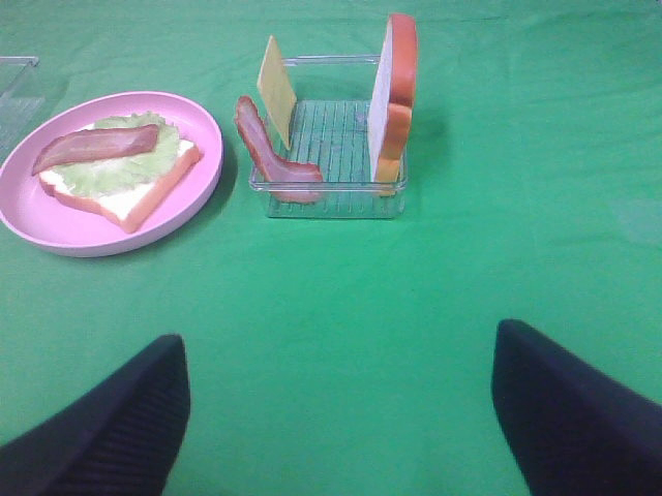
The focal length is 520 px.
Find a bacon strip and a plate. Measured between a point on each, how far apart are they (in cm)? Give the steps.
Bacon strip: at (86, 145), depth ≈ 50.4 cm
Plate: at (67, 231), depth ≈ 46.2 cm
Offset across the image ≈ 8.4 cm
Depth offset = 50.4 − 46.2 = 4.2 cm
Straight-line distance = √(offset across the image² + depth offset²) = √(8.4² + 4.2²) = 9.4 cm
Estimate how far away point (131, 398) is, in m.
0.090
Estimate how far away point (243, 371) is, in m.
0.375
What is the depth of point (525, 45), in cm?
61.6
